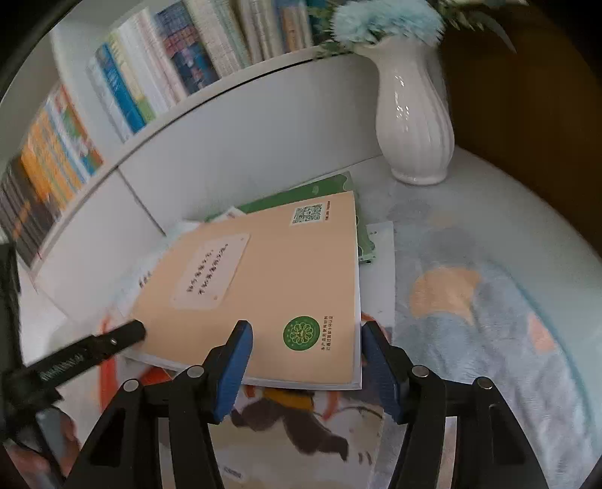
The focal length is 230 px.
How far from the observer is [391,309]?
0.448ft

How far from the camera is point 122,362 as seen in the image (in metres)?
0.163

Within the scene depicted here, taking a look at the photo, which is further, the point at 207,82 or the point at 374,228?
the point at 207,82

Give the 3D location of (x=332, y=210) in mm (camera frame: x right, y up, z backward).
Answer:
(25, 46, -191)

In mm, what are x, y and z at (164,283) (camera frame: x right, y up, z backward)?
(-136, -17, -198)

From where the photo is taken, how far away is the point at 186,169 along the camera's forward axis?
0.275 meters

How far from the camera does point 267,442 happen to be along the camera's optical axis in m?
0.100

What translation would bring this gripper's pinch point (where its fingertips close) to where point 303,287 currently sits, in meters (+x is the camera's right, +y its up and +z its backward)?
(-0.001, 0.023, -0.014)

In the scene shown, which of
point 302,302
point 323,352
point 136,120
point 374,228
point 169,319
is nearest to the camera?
point 323,352

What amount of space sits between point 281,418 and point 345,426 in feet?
0.120

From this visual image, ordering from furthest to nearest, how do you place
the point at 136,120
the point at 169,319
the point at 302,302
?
the point at 136,120 → the point at 169,319 → the point at 302,302

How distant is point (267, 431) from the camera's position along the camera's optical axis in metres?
0.105

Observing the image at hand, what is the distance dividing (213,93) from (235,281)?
0.240 m

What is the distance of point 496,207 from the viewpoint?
6.56 inches

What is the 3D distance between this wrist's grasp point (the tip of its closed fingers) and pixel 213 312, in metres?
0.067

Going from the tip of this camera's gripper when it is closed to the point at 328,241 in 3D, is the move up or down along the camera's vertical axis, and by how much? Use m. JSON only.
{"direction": "up", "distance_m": 0.054}

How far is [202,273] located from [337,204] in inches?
5.17

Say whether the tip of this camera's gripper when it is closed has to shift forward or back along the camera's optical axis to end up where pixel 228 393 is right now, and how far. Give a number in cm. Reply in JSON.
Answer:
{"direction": "back", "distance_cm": 5.5}

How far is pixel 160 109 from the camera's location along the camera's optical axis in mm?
236

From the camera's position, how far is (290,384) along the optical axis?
0.107 metres

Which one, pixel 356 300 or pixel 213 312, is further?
pixel 213 312

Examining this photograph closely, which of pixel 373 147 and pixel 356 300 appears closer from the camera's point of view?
pixel 356 300

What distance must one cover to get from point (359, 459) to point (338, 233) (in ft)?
0.482

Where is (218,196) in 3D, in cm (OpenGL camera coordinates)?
(-12.4, 10.2, -31.3)

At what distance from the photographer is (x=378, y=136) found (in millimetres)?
225

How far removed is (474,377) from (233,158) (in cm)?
33.9

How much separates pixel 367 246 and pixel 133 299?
0.268m
